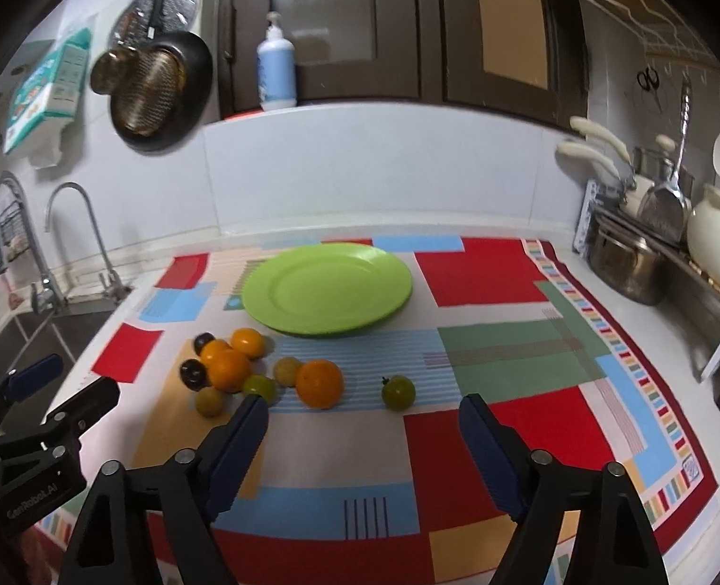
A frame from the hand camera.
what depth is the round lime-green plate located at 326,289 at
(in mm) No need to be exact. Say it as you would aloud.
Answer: Three hundred eighty-one millimetres.
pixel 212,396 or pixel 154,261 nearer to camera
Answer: Pixel 212,396.
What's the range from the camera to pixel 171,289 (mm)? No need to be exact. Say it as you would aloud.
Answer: Four hundred four millimetres.
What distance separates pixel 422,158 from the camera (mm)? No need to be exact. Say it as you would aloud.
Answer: Four hundred thirty-six millimetres.
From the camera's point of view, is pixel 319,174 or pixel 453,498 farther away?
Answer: Pixel 319,174.
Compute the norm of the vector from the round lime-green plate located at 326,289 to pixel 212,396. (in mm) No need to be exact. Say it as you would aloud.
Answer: Two hundred seven millimetres.
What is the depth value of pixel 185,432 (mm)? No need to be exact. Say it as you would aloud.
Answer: Two hundred one millimetres.
